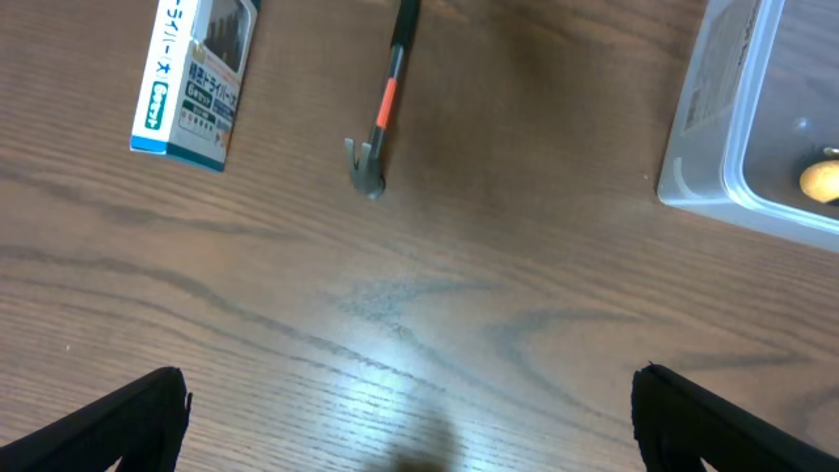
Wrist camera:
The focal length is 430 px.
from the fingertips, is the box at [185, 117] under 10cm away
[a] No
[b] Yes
a
